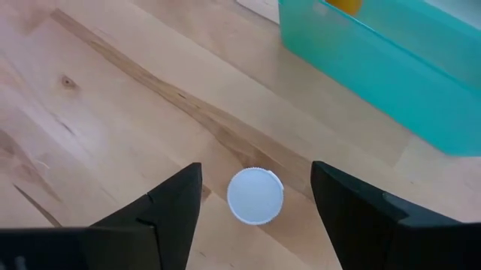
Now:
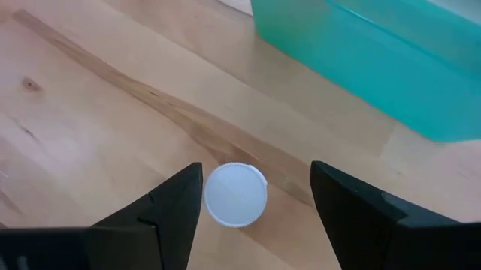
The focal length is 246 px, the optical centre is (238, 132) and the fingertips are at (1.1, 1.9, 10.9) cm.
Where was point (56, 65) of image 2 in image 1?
[91, 65]
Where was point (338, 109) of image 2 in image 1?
[356, 119]
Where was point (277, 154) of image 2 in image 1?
[297, 159]
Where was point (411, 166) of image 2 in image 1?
[424, 178]
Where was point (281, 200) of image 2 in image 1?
[299, 202]
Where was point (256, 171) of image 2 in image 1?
[274, 176]
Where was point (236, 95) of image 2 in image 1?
[260, 101]
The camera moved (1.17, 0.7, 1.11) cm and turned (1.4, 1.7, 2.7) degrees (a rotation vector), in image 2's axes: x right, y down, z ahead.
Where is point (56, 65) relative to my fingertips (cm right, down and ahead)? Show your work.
Match in image 1: (91, 65)
Lens distortion: small
Corrected for the turn = (91, 65) rotated by (-1.4, -1.7, -2.7) degrees = (79, 77)
Parallax in x = 79 - 56 = 23 px
Pixels from centre = 79 - 238 = -159 px
Depth = (focal length * move right - pixels from centre * move ahead) / parallax = (246 * 1.17 - (-159) * 1.11) / 23 = (287.82 - (-176.49)) / 23 = 464.31 / 23 = 20.2 cm
Right of the camera ≈ -15.2 cm
Down from the camera ≈ -5.6 cm
Offset = (right, down, depth) - fingertips = (-15.2, -5.6, 20.2) - (1.1, 1.9, 10.9) = (-16.3, -7.5, 9.3) cm
Between the fingers? no
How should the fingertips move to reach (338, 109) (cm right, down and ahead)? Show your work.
Match in image 1: (356, 119)
Lens distortion: small
Corrected for the turn = (356, 119) rotated by (-1.4, -1.7, -2.7) degrees = (346, 120)
Parallax in y = 120 - 109 = 11 px
Pixels from centre = 120 - 132 = -12 px
Depth = (focal length * move down - pixels from centre * move ahead) / parallax = (246 * 0.7 - (-12) * 1.11) / 11 = (172.2 - (-13.32)) / 11 = 185.52 / 11 = 16.9 cm
Right of the camera = (x - centre x) * depth / focal length = (338 - 238) * 16.9 / 246 = 6.9 cm
Down from the camera = (y - centre y) * depth / focal length = (109 - 132) * 16.9 / 246 = -1.6 cm
Offset = (right, down, depth) - fingertips = (6.9, -1.6, 16.9) - (1.1, 1.9, 10.9) = (5.8, -3.5, 6.0) cm
Between the fingers? no
